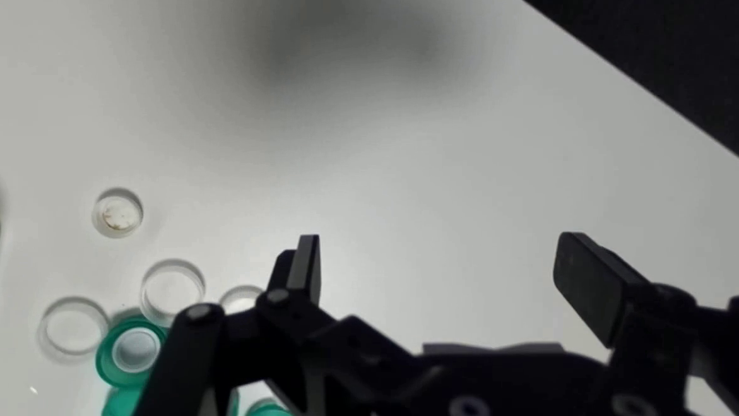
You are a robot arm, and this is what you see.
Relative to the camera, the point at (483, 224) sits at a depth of 326 millimetres.
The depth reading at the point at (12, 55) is 239 millimetres.
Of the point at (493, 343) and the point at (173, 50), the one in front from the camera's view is the point at (173, 50).
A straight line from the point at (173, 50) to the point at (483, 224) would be 241 millimetres long.
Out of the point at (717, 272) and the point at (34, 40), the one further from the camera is the point at (717, 272).
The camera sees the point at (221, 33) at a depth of 259 millimetres.
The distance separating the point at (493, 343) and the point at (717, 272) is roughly 209 millimetres.
